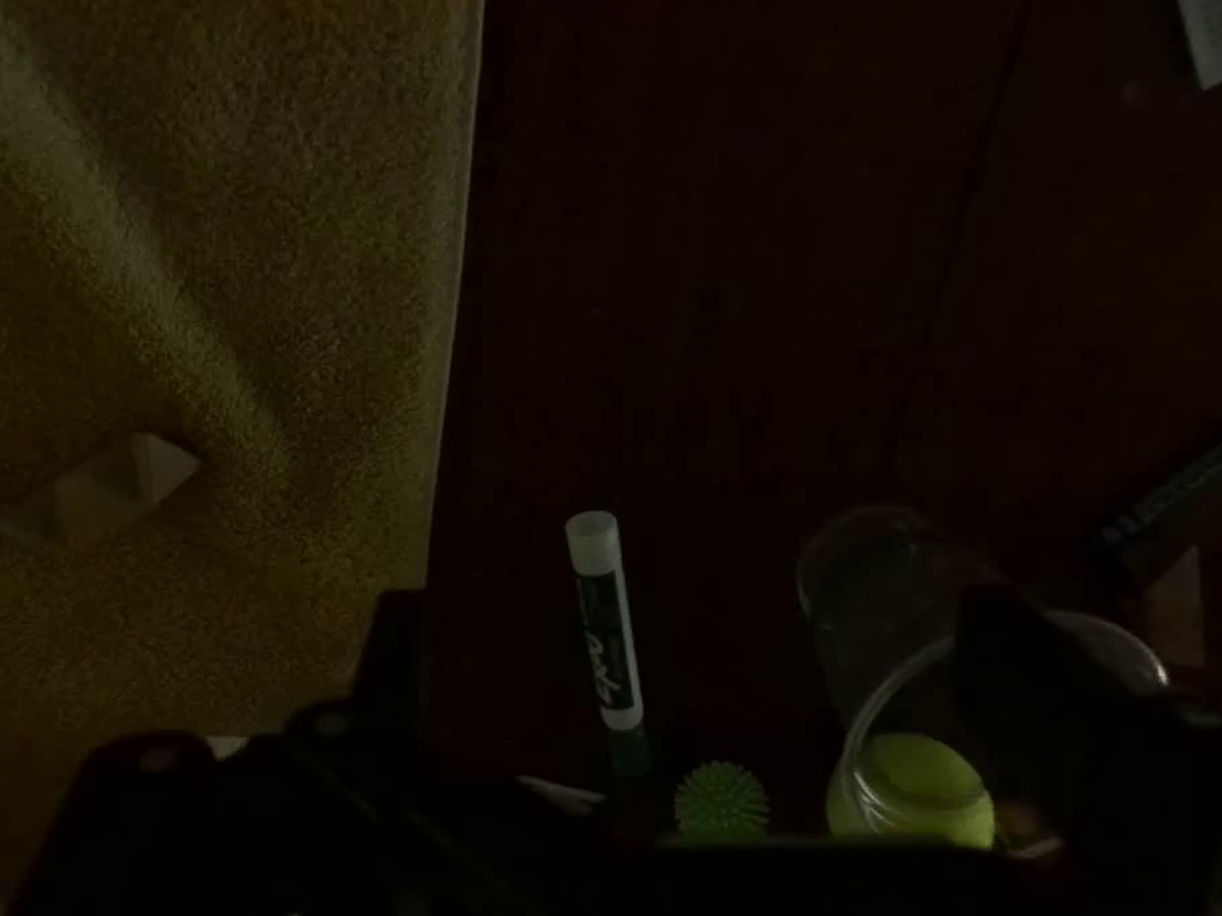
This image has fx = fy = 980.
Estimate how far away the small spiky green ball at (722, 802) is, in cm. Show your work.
Actual size ≈ 4.1 cm
Edges: (672, 802), (769, 802)
Apparent size = 769 - 672 = 97 px
Depth = focal length * actual size / apparent size = 980 * 4.1 / 97 = 41.4 cm
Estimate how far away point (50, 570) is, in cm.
34.0
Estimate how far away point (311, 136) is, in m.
0.28
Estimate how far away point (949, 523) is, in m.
0.37
